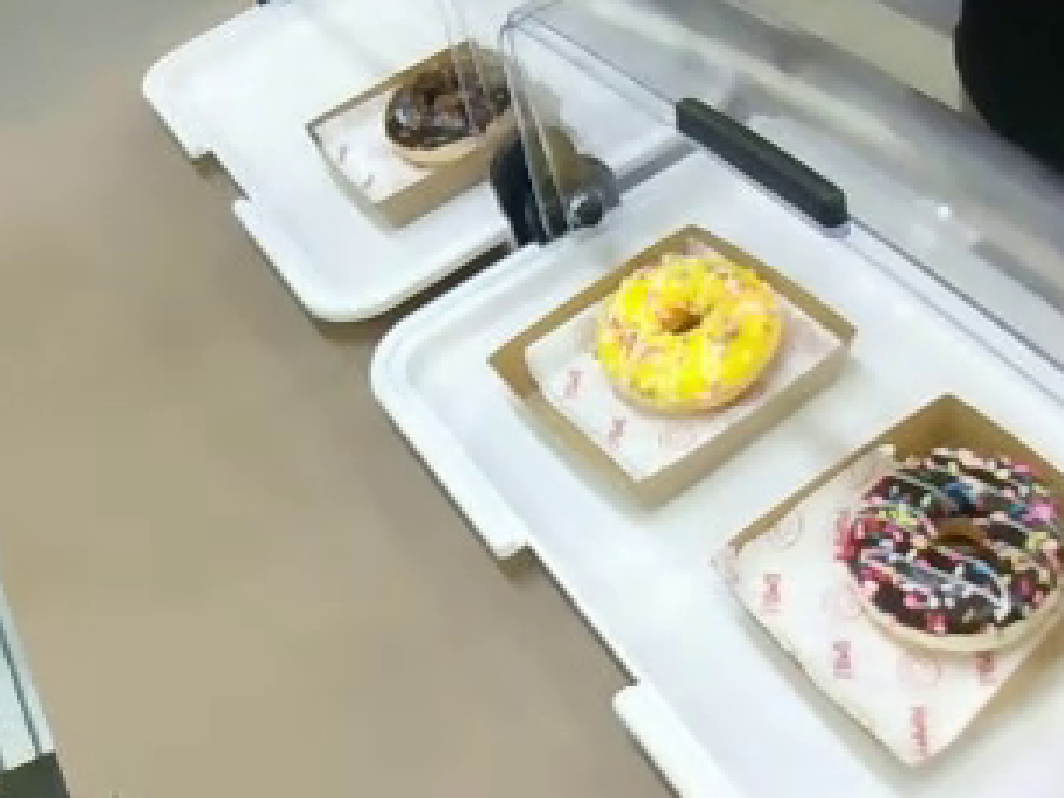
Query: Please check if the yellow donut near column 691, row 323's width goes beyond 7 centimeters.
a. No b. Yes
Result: b
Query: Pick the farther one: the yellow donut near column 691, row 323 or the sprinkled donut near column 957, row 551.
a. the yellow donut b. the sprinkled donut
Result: a
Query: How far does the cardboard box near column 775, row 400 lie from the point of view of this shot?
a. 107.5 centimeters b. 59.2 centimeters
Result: b
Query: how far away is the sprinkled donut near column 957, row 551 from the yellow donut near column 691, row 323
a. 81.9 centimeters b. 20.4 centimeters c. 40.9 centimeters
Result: b
